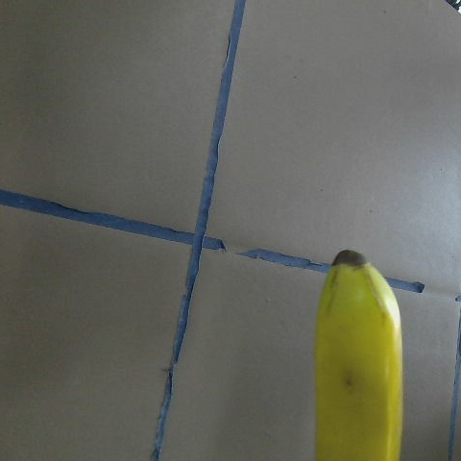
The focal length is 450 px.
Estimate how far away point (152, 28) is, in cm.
37.3
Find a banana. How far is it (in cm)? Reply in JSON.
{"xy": [358, 343], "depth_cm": 13.2}
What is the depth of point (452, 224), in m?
0.60
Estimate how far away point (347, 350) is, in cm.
13.3
